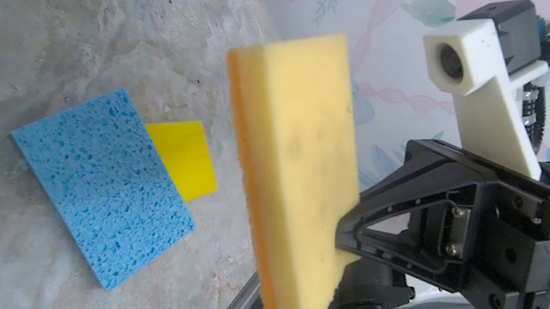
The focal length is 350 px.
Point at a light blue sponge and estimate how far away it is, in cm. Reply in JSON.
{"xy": [102, 185], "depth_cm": 25.4}
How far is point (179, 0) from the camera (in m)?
0.423
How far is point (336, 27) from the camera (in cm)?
68.2
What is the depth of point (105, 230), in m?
0.252
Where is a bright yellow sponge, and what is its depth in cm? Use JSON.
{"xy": [184, 162], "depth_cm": 32.9}
